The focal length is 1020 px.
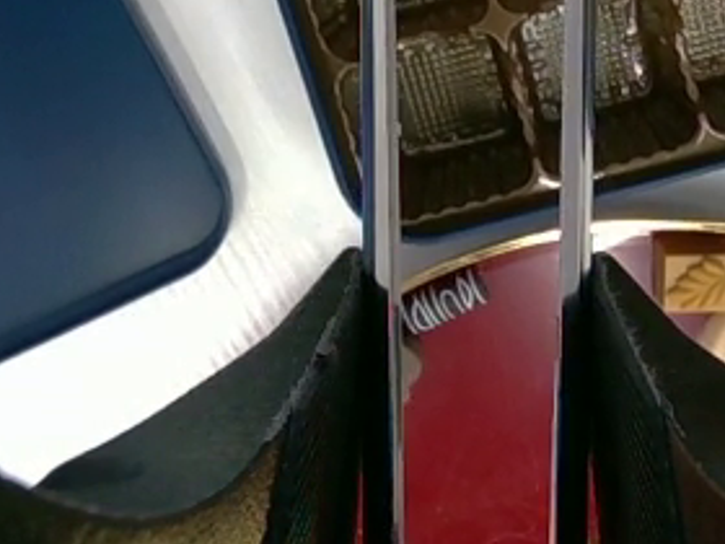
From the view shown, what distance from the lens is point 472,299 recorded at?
1.014 feet

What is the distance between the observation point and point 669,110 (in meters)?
0.264

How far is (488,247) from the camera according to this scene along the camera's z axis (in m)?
0.302

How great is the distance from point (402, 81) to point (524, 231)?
0.193ft

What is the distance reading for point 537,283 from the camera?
12.23 inches

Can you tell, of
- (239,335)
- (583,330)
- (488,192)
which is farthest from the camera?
(239,335)

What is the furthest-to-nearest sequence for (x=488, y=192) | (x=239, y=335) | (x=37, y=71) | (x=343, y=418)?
1. (x=239, y=335)
2. (x=37, y=71)
3. (x=488, y=192)
4. (x=343, y=418)

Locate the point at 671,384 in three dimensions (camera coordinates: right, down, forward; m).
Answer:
(0.029, 0.011, 0.094)

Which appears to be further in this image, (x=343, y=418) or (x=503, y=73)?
(x=503, y=73)

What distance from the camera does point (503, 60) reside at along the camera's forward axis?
28.1cm

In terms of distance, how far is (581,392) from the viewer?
123 millimetres

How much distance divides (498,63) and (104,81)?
0.116 meters

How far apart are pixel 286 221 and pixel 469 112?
0.066 metres

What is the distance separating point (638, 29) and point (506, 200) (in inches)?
2.48

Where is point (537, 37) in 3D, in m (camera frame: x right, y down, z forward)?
(0.050, -0.067, 0.283)

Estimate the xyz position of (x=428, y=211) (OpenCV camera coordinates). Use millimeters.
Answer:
(17, -16, 259)

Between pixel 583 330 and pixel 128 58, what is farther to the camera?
pixel 128 58

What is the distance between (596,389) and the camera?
11.3 cm

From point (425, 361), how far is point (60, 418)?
4.69 inches

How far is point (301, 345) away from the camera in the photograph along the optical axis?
0.110m

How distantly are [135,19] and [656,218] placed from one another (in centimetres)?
16.5

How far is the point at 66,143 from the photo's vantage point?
12.37 inches
